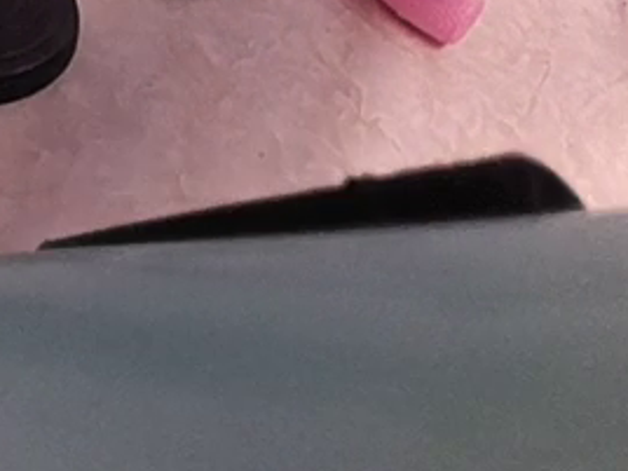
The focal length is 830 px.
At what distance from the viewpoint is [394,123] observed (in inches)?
17.26

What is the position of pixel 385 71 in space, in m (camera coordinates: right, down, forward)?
(0.041, -0.092, 0.461)

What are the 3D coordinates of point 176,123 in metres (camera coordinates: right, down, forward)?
(-0.063, -0.051, 0.375)

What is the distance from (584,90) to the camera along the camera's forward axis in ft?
1.79

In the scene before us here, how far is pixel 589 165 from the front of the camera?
0.49 metres

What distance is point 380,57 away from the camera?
467 mm

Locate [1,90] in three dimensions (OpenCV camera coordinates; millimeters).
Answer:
(-134, -62, 335)

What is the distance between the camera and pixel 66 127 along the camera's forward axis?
1.140ft

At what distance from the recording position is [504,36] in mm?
540

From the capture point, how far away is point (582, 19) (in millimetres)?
608

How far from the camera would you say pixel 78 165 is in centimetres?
33.9

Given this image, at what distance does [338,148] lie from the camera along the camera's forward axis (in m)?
0.41
